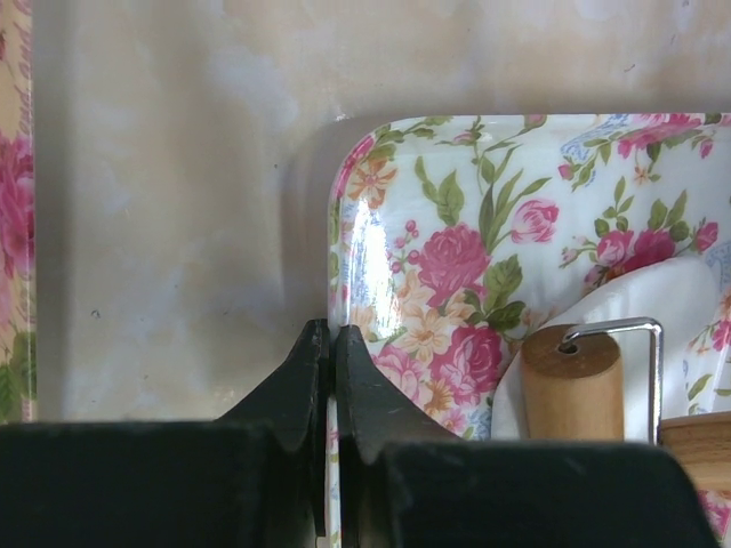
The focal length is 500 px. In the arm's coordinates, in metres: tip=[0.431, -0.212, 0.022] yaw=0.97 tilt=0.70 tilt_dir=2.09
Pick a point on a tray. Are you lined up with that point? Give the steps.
Tray: at (499, 210)
Going straight down, the gripper lands at: (326, 333)
Gap right in the picture ≈ 0.060 m
Gap up in the picture ≈ 0.036 m
Picture right, in the arm's axes = (cos(yaw), sin(yaw)) = (cos(0.97), sin(0.97)) = (0.565, 0.825)
Picture up, in the arm's axes = (-sin(yaw), cos(yaw)) = (-0.825, 0.565)
Move = gap right * picture right + gap up * picture up = 0.060 * (0.565, 0.825) + 0.036 * (-0.825, 0.565) = (0.004, 0.070) m
New position = tip + move = (0.431, -0.212) + (0.004, 0.070) = (0.435, -0.142) m
Length of the move = sqrt(0.004^2 + 0.070^2) = 0.070 m
Lined up (within 0.02 m)? 0.070 >= 0.02, so no
